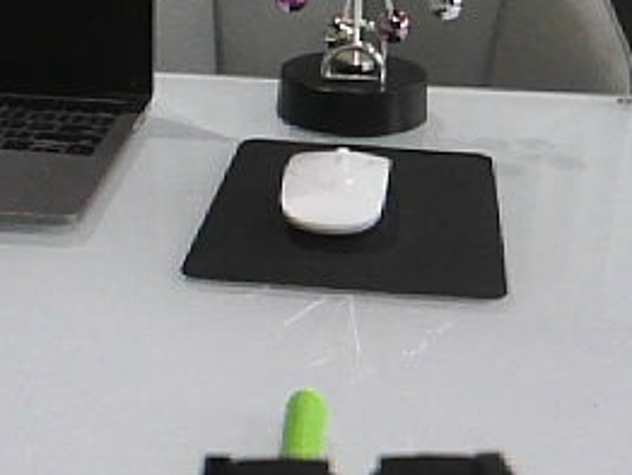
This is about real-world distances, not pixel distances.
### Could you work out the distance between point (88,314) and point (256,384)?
3.9 inches.

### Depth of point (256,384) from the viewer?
19.9 inches.

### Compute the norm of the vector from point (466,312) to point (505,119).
11.9 inches.

